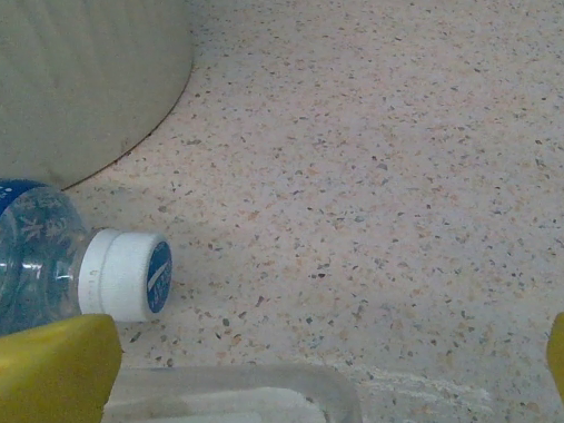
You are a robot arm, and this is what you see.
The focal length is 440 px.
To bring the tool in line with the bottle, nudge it left.
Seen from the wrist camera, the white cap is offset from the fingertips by 0.065 m left.
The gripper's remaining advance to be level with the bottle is 0.042 m.
